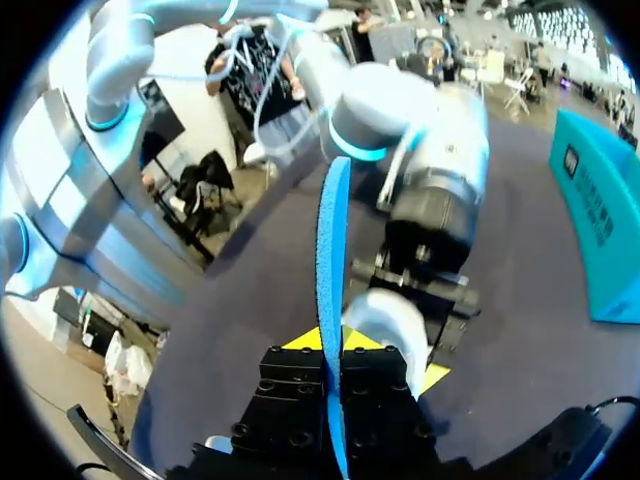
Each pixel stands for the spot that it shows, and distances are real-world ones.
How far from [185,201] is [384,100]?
1960mm

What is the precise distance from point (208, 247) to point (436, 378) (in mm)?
2062

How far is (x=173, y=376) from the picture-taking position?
25.7cm

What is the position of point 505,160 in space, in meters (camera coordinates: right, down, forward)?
(0.378, -0.169, 0.305)

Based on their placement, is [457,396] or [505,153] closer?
[457,396]

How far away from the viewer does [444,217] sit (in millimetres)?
120

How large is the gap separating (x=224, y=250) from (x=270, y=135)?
0.98 meters

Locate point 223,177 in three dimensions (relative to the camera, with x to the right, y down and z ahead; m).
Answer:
(-0.871, -0.560, 1.764)

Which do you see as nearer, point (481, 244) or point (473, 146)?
point (473, 146)

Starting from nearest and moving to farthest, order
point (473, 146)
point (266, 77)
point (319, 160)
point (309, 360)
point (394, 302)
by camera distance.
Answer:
point (309, 360), point (394, 302), point (473, 146), point (319, 160), point (266, 77)

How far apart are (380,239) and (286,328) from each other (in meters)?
0.17

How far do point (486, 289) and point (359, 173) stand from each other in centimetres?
31.2

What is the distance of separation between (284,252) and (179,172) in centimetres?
273.4

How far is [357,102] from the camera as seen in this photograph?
0.686 ft

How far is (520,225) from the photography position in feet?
0.72

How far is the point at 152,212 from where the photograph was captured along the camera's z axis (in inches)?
21.78

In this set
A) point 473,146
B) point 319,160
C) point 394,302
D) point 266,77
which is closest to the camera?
point 394,302

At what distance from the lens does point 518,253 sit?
0.651 feet

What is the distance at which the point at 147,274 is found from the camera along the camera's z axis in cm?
48.8

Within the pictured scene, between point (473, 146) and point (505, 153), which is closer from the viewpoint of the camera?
point (473, 146)

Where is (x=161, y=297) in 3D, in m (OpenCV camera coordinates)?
(-0.504, 0.174, 0.535)

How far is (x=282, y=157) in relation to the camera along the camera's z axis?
1.24 meters

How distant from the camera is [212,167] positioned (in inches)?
64.33
